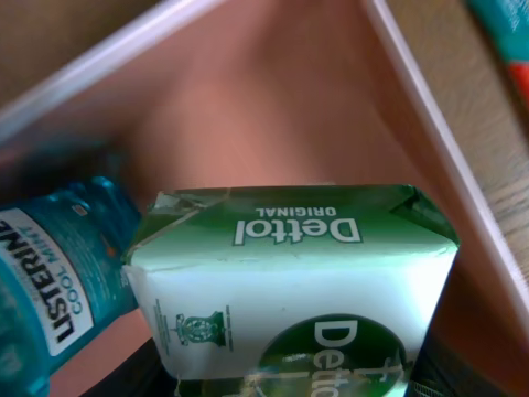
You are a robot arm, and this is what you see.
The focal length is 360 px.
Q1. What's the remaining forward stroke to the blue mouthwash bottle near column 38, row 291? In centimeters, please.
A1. Around 3.1 centimeters to go.

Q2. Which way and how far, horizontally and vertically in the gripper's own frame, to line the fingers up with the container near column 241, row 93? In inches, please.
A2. Shift 1.2 inches left and 1.4 inches up.

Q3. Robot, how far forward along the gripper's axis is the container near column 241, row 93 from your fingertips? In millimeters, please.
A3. Looks like 140 millimeters.

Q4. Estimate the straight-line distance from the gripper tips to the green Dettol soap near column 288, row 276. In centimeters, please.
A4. I estimate 4.7 centimeters.

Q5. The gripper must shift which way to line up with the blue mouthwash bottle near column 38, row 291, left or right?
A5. Left, as far as I can tell.

